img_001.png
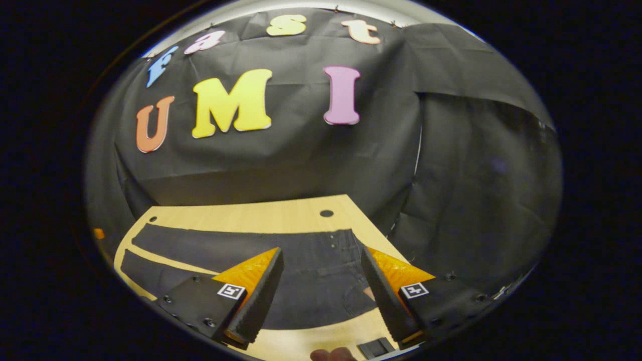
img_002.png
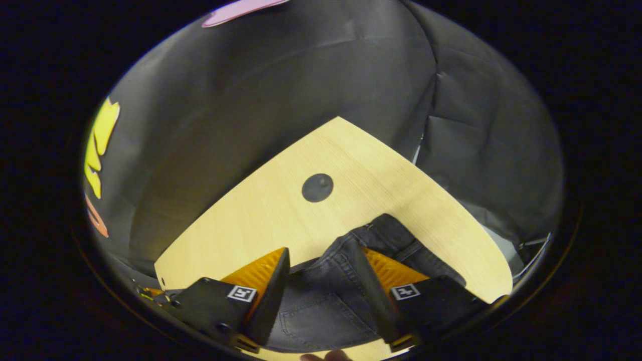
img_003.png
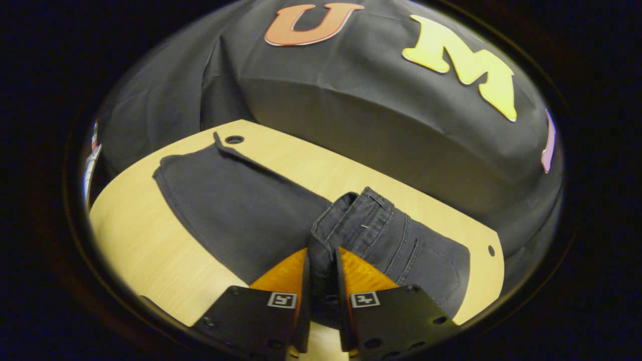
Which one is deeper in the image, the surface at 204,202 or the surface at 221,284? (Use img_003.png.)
surface at 204,202
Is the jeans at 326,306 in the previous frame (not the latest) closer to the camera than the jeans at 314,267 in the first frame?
Yep
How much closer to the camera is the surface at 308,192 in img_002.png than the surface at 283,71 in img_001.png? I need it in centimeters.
21.9
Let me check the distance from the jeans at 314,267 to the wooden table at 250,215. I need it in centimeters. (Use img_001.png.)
36.7
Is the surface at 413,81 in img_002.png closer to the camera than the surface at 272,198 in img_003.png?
Nope
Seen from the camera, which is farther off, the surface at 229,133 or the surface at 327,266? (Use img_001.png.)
surface at 229,133
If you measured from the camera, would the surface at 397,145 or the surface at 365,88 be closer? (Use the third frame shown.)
surface at 365,88
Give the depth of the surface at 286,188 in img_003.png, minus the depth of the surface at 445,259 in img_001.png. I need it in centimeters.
-38.8
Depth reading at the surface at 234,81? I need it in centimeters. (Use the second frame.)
19.0
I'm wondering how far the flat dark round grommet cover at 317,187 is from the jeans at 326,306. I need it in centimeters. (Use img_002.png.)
19.8
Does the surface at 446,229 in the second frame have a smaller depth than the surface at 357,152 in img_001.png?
Yep
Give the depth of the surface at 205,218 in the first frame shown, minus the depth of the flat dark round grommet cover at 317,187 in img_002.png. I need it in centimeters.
25.8
